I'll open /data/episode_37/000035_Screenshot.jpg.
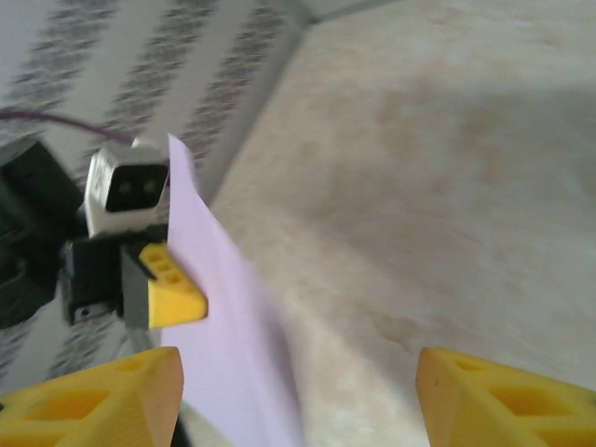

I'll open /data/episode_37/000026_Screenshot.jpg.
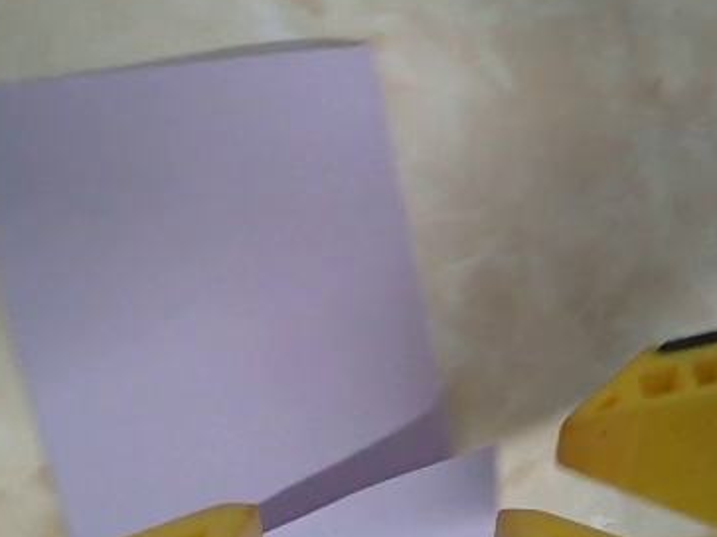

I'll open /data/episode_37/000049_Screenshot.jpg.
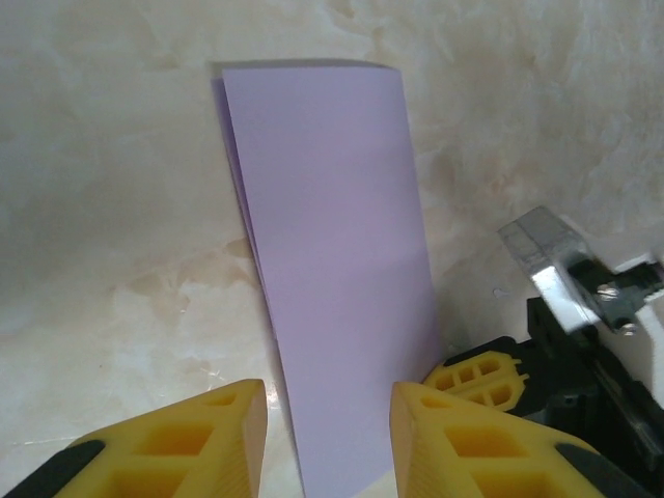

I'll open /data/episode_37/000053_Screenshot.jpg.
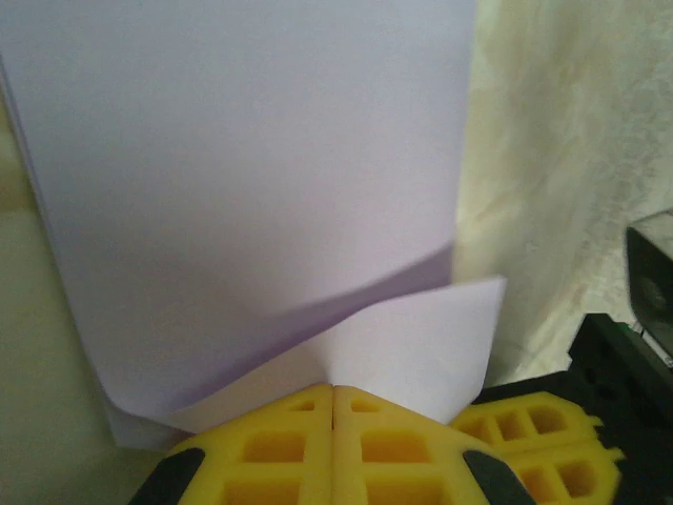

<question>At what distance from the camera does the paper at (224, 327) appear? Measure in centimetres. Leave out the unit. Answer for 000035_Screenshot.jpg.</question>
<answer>22.5</answer>
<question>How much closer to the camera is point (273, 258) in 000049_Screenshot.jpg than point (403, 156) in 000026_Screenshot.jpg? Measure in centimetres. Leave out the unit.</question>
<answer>3.5</answer>
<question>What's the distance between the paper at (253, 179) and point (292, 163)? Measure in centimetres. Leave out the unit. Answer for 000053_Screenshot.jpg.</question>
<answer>0.9</answer>
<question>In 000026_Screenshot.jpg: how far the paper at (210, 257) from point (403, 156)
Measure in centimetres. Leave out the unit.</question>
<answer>6.2</answer>
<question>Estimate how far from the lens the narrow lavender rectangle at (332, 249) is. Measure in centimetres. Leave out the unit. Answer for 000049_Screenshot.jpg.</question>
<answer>18.3</answer>
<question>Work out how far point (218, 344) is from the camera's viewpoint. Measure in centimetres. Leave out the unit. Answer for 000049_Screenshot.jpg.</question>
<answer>15.6</answer>
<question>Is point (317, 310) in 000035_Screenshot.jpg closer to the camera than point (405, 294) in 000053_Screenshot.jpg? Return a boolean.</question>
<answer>False</answer>
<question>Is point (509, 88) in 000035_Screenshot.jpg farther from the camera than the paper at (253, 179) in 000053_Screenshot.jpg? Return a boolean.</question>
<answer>True</answer>
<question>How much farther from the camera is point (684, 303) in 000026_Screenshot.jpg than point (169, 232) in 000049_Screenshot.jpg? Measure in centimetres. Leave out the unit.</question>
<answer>14.7</answer>
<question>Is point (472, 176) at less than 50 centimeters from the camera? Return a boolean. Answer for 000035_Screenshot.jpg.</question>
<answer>True</answer>
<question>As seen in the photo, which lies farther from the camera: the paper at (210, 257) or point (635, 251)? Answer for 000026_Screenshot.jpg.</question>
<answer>point (635, 251)</answer>
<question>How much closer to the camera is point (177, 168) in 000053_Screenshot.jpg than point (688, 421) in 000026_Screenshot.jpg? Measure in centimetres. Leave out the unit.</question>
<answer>12.7</answer>
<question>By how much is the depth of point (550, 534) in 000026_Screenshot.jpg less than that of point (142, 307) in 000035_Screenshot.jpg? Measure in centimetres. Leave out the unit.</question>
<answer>15.4</answer>
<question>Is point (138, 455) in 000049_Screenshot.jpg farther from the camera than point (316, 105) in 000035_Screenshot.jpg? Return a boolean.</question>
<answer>False</answer>
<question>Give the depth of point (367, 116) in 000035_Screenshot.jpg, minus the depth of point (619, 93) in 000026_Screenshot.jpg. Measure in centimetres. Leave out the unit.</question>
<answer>23.6</answer>
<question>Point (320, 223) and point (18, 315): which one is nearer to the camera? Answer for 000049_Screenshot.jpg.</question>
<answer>point (18, 315)</answer>
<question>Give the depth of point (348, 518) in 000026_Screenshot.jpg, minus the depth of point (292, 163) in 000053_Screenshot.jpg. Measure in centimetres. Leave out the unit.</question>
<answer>11.3</answer>
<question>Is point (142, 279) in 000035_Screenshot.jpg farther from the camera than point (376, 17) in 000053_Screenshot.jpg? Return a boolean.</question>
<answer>True</answer>
